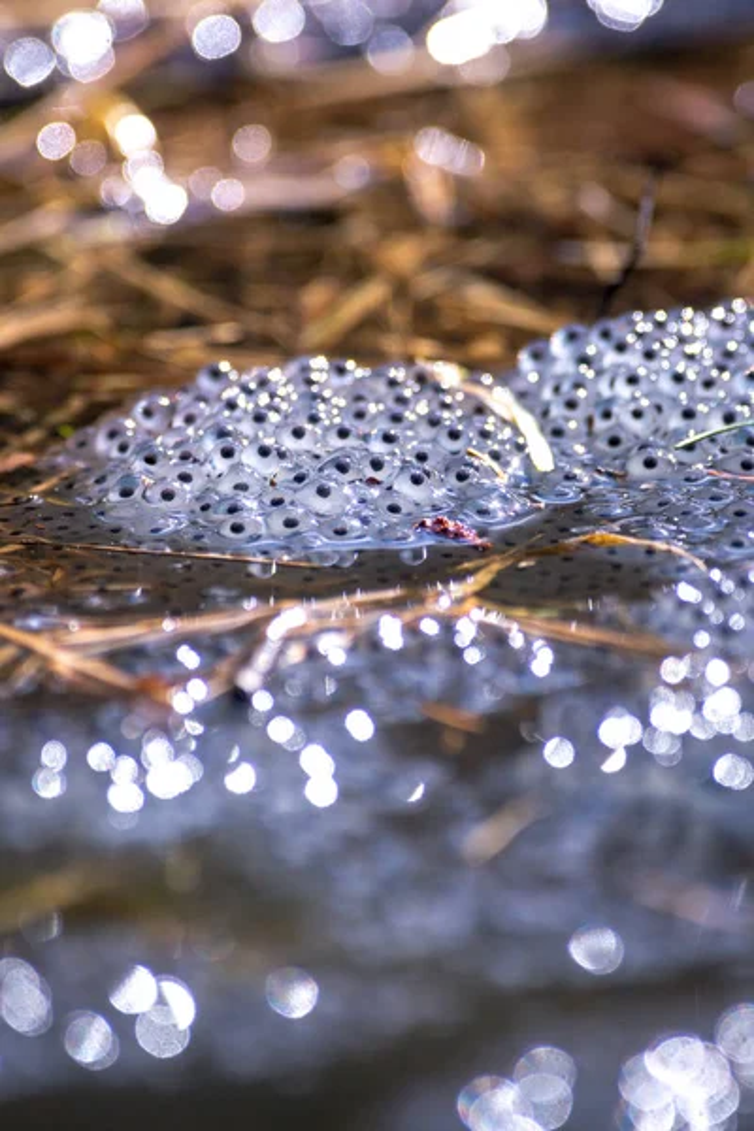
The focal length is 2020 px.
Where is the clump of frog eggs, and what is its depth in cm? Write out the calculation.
Position in the image: (300, 460)
Edge pixels: (63, 457), (523, 453)
Apparent span = √((523 − 63)² + (457 − 453)²) = 460 px
Real span ≈ 14.0 cm
Depth = focal length × real span ÷ apparent span = 2020 × 14.0 ÷ 460 = 61.5 cm
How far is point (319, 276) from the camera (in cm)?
79.2
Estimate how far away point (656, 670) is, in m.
0.523
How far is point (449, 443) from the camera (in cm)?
61.7
